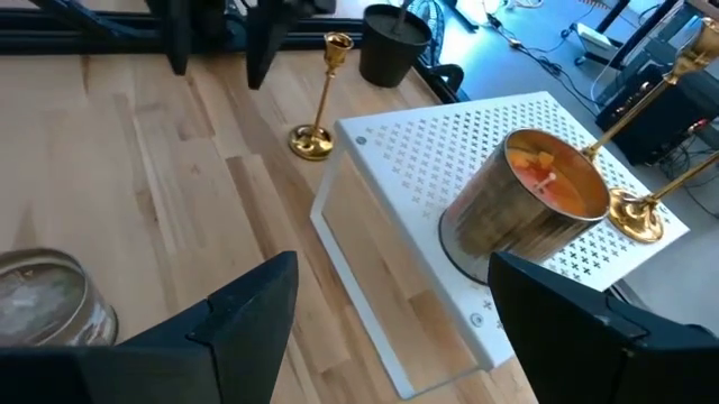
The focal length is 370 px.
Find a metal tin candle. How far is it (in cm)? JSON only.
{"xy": [530, 202], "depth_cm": 20.6}
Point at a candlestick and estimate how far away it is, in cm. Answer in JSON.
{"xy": [310, 138], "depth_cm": 50.5}
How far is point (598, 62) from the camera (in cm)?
330.0
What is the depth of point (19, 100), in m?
0.419
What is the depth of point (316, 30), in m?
0.684
